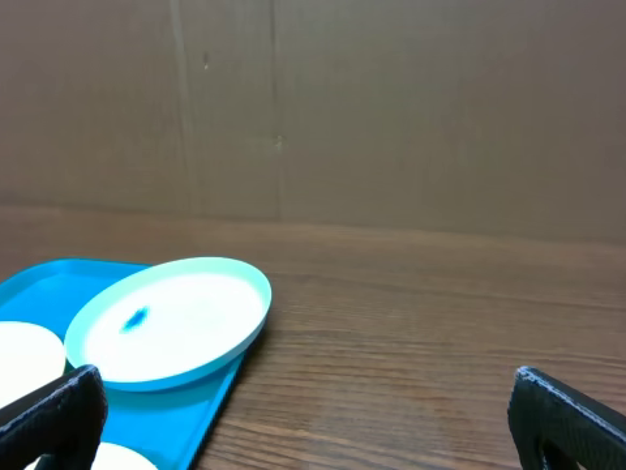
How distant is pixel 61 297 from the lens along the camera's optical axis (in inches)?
18.25

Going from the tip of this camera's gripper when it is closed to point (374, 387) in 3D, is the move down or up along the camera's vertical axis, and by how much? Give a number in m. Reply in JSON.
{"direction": "down", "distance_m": 0.090}

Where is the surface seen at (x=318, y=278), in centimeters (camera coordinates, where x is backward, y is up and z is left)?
(-50.5, -5.2, -0.7)

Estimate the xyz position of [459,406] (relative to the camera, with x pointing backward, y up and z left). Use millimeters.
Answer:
(-329, -133, -114)

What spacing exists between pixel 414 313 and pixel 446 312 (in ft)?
0.11

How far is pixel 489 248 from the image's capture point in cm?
56.9

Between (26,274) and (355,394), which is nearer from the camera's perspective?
(355,394)

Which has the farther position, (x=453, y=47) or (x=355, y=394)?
(x=453, y=47)

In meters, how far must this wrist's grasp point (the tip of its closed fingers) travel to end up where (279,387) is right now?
0.27

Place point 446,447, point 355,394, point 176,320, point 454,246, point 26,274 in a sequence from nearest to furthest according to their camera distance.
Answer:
1. point 446,447
2. point 355,394
3. point 176,320
4. point 26,274
5. point 454,246

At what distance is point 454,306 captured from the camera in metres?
0.45

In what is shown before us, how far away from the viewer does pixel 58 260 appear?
551mm

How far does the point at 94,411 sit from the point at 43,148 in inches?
29.63

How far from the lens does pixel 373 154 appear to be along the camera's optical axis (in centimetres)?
59.2

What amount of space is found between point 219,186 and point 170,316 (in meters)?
0.29

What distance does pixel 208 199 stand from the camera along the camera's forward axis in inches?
26.48

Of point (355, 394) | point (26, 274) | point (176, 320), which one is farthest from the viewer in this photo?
point (26, 274)

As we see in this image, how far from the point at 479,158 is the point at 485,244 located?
117 mm

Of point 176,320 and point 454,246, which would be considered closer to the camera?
point 176,320

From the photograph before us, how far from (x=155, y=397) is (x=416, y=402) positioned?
206 mm

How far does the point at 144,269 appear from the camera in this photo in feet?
1.63

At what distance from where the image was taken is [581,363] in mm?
370

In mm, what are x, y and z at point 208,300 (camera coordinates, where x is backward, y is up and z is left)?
(-440, -69, 109)

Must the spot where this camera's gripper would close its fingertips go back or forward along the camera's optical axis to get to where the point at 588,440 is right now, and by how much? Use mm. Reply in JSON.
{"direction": "back", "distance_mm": 25}

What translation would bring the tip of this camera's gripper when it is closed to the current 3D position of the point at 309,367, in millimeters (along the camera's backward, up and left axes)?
(-273, -81, 1)

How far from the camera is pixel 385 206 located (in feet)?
2.03

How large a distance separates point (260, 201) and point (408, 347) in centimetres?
35.1
